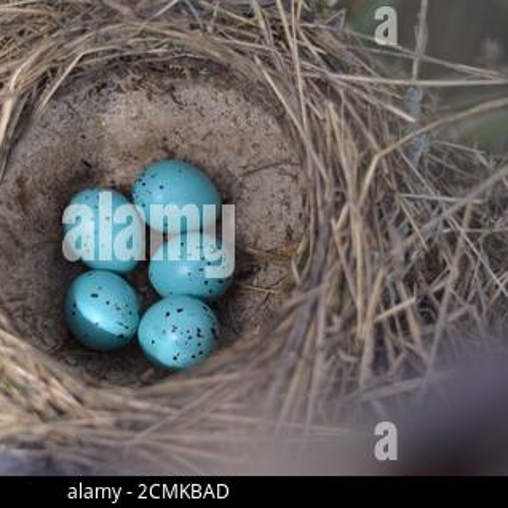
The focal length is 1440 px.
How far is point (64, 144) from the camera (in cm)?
43.6
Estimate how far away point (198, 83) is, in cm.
43.2
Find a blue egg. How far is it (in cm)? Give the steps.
Pixel: (176, 195)
Edges: (134, 186), (219, 208)
Size in the image = √((219 − 134)² + (208 − 186)²) = 88 px
True size ≈ 2.6 cm
Depth = focal length × true size / size in the image = 1440 × 2.6 / 88 = 42.5 cm
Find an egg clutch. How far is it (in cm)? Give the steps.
Pixel: (168, 265)
Edges: (152, 363), (154, 163)
Size in the image = √((154 − 152)² + (363 − 163)²) = 200 px
True size ≈ 5.9 cm
Depth = focal length × true size / size in the image = 1440 × 5.9 / 200 = 42.5 cm
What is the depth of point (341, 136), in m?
0.392
